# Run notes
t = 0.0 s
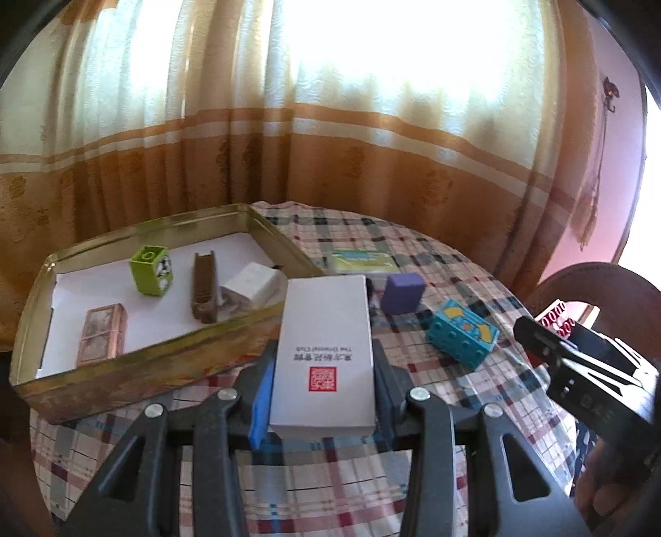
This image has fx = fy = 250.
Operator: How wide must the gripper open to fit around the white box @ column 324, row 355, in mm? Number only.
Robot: 40
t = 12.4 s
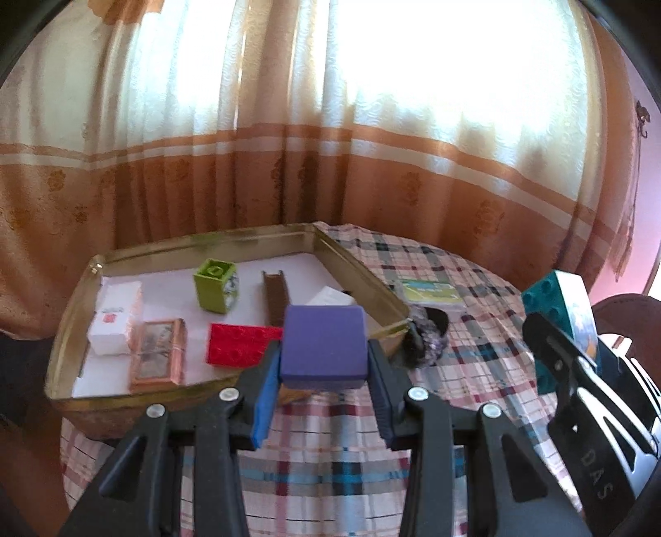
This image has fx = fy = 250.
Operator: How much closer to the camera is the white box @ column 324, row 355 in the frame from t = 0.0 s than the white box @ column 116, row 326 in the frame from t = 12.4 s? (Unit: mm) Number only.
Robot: 55
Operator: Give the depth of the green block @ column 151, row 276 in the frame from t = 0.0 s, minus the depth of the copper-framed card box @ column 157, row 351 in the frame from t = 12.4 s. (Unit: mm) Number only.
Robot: 43
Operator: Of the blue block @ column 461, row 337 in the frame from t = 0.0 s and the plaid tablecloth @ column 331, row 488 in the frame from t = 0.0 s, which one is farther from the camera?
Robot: blue block
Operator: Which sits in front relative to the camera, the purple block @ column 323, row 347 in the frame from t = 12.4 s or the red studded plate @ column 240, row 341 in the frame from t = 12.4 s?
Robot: purple block
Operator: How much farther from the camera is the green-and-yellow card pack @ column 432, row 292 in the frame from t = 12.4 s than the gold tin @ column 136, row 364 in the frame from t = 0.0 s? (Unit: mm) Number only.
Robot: 149
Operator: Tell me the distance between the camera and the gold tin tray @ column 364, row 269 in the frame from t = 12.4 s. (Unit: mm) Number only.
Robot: 248
